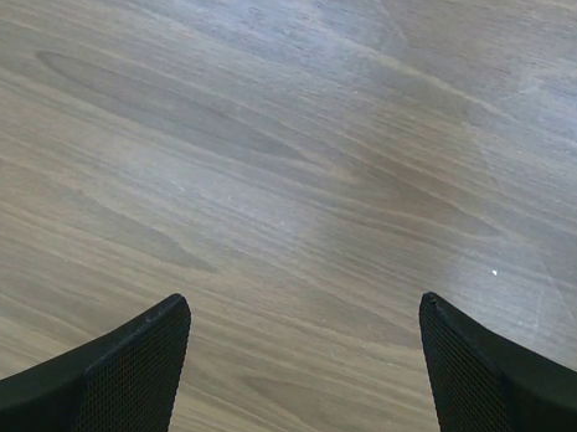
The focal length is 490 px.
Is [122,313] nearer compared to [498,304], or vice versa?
[498,304]

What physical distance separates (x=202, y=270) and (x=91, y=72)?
12.2cm

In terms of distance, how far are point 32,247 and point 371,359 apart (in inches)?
8.69

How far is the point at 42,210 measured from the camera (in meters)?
0.304

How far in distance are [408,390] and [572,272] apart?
0.110 metres

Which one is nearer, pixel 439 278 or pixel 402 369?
pixel 439 278

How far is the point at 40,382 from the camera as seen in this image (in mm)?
85

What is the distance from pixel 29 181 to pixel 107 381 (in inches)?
9.56

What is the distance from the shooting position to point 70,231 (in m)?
0.303

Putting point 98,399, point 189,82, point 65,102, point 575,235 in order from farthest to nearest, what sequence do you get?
point 65,102 > point 189,82 > point 575,235 > point 98,399

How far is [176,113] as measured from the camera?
0.263 m

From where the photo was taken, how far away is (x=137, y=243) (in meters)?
0.292

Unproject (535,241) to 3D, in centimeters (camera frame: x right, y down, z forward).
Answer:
(12.1, 1.2, 23.0)

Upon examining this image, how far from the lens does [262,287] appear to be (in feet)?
0.911

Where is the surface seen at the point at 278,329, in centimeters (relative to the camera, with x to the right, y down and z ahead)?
(-0.6, 6.6, 28.3)

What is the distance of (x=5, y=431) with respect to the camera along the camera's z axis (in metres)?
0.066

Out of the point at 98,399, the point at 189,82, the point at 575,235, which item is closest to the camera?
the point at 98,399

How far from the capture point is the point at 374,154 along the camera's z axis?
24.0 centimetres

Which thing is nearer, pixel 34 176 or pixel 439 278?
pixel 439 278

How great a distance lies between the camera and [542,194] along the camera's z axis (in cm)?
22.3

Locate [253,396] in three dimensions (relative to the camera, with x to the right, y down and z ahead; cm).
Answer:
(-2.2, 11.3, 30.1)

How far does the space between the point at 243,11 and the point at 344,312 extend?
6.39 inches

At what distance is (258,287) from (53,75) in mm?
161
